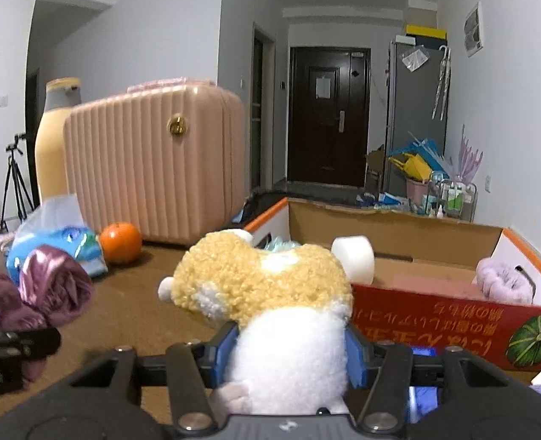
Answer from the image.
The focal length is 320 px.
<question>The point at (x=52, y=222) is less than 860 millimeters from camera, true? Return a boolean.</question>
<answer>True</answer>
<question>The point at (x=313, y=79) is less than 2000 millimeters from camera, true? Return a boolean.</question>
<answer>False</answer>
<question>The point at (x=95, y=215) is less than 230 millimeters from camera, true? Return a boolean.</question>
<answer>False</answer>
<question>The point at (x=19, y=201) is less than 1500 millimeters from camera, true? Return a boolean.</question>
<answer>False</answer>
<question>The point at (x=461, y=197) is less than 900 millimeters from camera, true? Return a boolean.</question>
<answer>False</answer>
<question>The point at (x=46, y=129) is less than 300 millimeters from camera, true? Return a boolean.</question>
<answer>False</answer>
